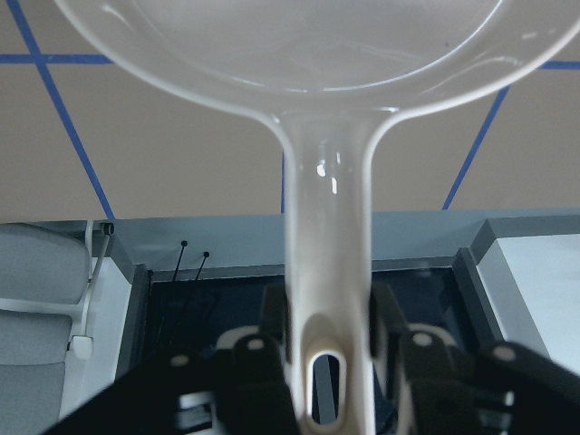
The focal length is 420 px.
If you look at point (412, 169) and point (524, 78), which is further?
point (412, 169)

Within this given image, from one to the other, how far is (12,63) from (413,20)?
384 mm

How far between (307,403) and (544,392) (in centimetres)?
8.0

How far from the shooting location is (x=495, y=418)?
0.099 m

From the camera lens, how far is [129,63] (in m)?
0.140

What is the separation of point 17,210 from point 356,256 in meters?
0.535

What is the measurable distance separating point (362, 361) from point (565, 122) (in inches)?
19.21

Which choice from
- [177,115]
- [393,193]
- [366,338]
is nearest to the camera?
[366,338]

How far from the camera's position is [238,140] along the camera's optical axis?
0.472m

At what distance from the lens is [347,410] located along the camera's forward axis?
14.3cm

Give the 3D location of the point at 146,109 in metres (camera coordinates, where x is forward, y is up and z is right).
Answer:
(0.435, 0.112, -0.153)

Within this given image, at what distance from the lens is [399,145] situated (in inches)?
19.92

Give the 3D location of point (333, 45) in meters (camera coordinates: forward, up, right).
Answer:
(0.185, 0.075, 0.018)

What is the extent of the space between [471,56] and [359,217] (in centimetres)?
8.9

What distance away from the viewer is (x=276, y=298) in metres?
0.138

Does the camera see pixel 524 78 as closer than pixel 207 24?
No

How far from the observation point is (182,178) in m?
0.507

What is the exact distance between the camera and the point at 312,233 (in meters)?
0.143

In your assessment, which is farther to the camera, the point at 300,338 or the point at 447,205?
the point at 447,205

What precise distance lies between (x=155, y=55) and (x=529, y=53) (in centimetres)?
14.1

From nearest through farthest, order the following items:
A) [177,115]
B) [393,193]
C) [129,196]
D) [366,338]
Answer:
[366,338] → [177,115] → [129,196] → [393,193]

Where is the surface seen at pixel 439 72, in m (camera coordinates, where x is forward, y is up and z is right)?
(0.173, 0.060, 0.060)

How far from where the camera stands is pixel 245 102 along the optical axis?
0.502 ft
